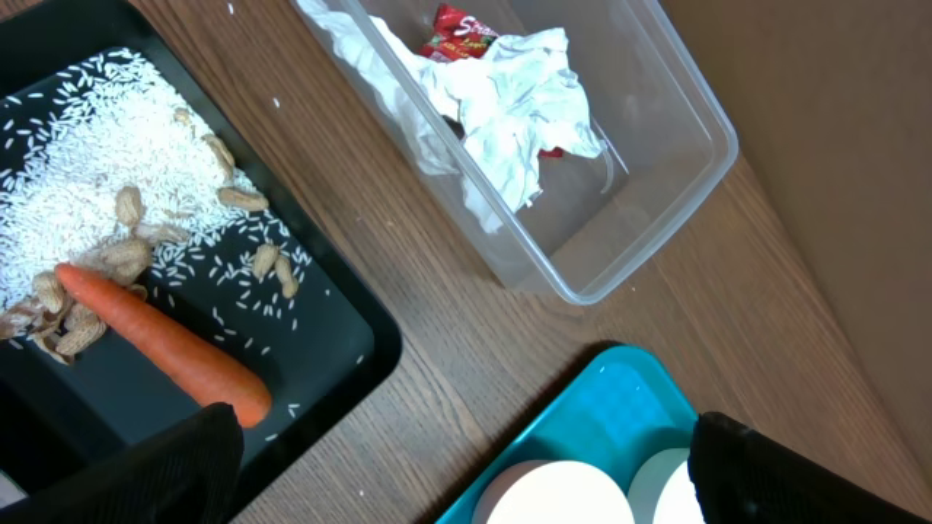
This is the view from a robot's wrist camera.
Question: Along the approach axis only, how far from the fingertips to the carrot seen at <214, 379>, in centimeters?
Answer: 13.8 centimetres.

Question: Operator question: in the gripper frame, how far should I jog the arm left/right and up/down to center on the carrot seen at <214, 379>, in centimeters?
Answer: Left 14.2 centimetres; down 10.2 centimetres.

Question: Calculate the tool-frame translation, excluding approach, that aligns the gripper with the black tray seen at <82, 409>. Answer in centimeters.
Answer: Left 21.7 centimetres; down 11.7 centimetres.

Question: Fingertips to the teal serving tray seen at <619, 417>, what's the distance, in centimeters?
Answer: 33.8 centimetres.

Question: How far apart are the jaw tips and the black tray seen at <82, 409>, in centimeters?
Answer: 27.8 centimetres.

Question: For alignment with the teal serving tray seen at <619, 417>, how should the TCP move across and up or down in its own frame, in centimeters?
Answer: Right 12.7 centimetres; down 21.6 centimetres.

